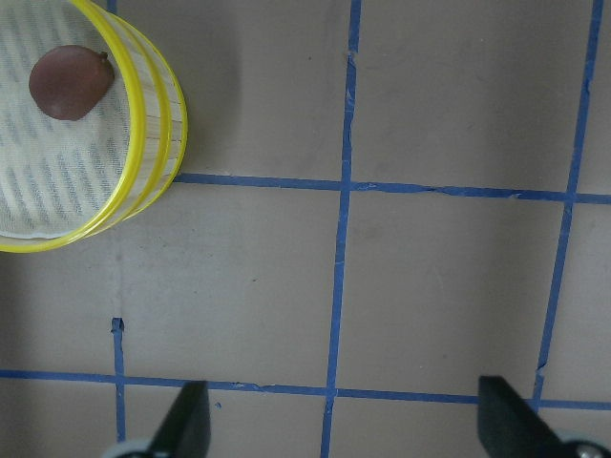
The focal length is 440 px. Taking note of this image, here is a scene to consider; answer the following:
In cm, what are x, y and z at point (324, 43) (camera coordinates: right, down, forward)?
(1.6, -18.5, 44.1)

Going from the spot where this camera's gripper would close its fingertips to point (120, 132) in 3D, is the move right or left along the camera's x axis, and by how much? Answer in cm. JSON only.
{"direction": "left", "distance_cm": 17.2}

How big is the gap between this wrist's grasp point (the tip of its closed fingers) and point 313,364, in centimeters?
36.1

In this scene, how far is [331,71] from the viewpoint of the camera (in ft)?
1.461

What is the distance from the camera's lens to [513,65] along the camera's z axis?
0.437 metres

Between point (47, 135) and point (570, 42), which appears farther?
point (570, 42)

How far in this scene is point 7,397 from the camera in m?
0.524

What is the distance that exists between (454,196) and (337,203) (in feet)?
0.399

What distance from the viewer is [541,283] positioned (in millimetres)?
481

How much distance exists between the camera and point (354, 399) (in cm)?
51.4

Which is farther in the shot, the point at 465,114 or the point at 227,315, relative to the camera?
the point at 227,315

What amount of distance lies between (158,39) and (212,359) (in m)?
0.348

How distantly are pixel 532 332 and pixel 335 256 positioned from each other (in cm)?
23.6

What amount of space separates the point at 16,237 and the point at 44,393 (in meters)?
0.237

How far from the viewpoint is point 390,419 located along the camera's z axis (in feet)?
1.699

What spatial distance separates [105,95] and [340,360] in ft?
1.177

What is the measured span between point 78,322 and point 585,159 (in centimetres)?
57.5

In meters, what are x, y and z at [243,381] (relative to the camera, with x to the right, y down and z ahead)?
(-0.073, 0.176, 0.513)

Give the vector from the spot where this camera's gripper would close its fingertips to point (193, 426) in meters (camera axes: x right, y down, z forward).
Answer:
(-0.044, -0.001, -0.033)

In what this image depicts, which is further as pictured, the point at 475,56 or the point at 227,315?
the point at 227,315

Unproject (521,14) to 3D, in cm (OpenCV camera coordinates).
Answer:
(20.8, -20.9, 43.0)

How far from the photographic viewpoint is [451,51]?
1.432ft

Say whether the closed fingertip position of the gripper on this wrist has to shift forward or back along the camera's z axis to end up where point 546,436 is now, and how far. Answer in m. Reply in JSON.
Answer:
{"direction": "back", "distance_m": 0.050}

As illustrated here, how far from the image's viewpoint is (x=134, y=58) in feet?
1.144

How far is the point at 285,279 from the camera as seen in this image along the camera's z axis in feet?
1.602
